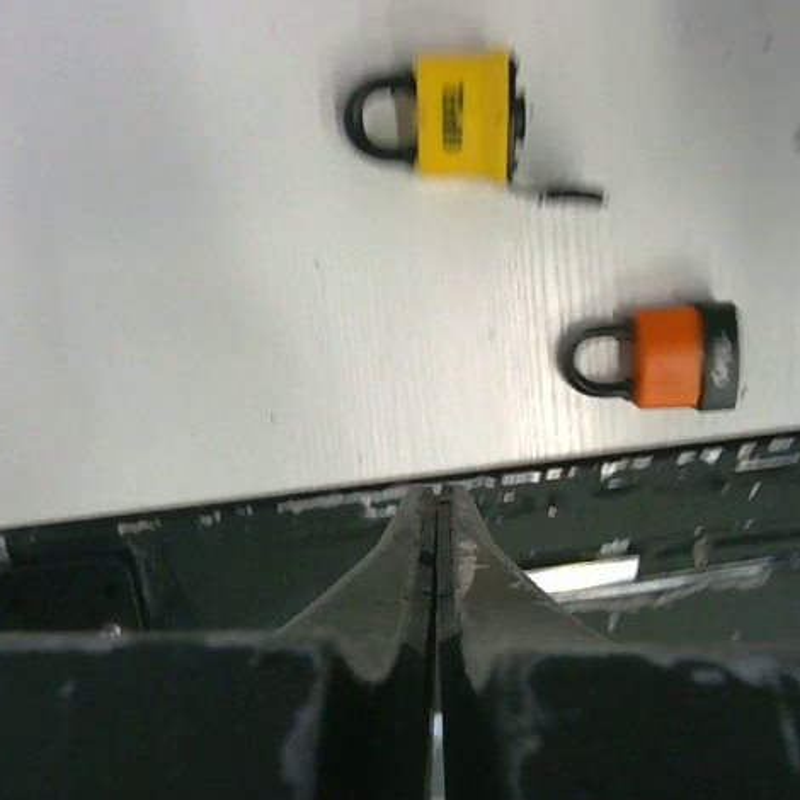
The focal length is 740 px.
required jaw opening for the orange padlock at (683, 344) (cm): 4
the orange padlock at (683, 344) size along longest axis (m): 0.07
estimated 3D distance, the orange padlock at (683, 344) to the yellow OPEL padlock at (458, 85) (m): 0.14
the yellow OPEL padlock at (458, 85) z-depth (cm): 27
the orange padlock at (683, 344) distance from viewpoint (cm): 31
